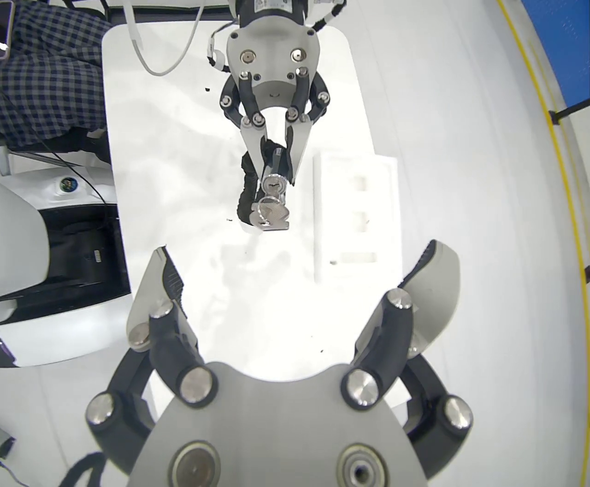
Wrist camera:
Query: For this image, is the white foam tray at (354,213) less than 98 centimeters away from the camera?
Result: Yes.
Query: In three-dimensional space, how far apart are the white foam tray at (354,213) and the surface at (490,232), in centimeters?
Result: As the crow flies, the white foam tray at (354,213) to the surface at (490,232) is 156.1 centimeters.
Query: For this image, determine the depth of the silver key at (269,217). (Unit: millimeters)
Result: The camera sees the silver key at (269,217) at a depth of 179 millimeters.
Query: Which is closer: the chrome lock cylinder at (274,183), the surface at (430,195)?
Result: The chrome lock cylinder at (274,183) and the surface at (430,195) differ in depth, and the closer of them is the chrome lock cylinder at (274,183).
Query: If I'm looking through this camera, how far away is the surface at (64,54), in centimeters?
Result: Along the camera's viewing axis, the surface at (64,54) is 46.5 centimeters out.
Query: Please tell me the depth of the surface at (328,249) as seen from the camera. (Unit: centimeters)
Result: The surface at (328,249) sits 48.0 centimeters from the camera.
